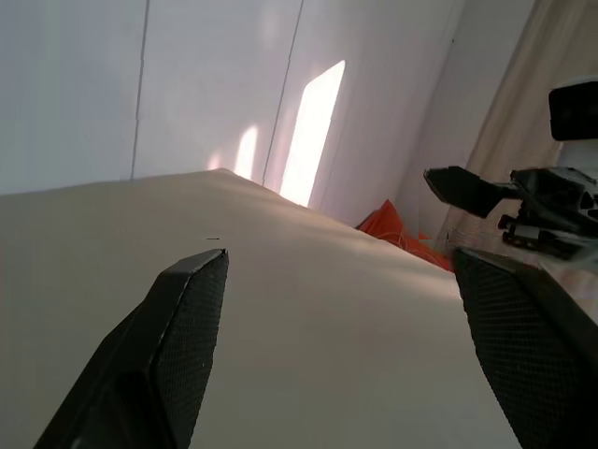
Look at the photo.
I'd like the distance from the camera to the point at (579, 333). approx. 6.3 cm
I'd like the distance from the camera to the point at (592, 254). approx. 21.5 cm
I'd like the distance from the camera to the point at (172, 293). approx. 7.2 cm
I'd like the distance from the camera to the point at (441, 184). approx. 23.9 cm
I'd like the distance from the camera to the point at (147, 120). approx. 68.3 cm
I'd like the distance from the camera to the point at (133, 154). approx. 69.1 cm
